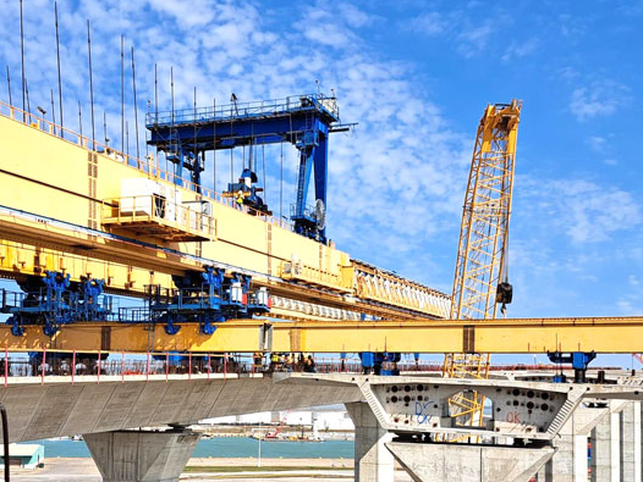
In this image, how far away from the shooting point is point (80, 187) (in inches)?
900

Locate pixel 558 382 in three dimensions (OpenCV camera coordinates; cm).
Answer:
(901, 546, 2961)

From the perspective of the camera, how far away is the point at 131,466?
2573 cm

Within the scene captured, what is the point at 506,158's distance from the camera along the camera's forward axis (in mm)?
52889

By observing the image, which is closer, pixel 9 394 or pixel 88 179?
pixel 9 394

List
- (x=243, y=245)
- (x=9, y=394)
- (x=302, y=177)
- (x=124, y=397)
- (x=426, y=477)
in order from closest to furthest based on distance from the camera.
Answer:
(x=9, y=394) → (x=124, y=397) → (x=426, y=477) → (x=243, y=245) → (x=302, y=177)

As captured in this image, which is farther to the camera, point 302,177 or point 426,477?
point 302,177

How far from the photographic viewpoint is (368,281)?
50261 mm

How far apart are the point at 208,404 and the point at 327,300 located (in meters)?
16.5

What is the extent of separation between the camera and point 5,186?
65.4 ft

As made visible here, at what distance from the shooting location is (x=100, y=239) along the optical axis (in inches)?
927

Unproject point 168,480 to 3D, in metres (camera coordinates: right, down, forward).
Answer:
(-5.42, 8.46, 26.37)

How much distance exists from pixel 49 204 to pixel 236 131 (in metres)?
32.4

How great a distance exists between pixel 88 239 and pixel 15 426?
6.69m

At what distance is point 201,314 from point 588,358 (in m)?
13.9

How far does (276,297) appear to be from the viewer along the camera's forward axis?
38.2 m

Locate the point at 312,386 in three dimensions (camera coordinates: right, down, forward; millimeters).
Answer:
(-386, 6105, 31917)

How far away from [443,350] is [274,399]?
755 cm

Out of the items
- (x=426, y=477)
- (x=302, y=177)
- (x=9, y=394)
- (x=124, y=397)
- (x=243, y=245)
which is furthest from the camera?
(x=302, y=177)

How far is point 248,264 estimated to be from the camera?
33.1 metres

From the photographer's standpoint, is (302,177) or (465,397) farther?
(302,177)

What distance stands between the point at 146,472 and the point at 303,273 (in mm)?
15266

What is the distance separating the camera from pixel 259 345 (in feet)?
90.3
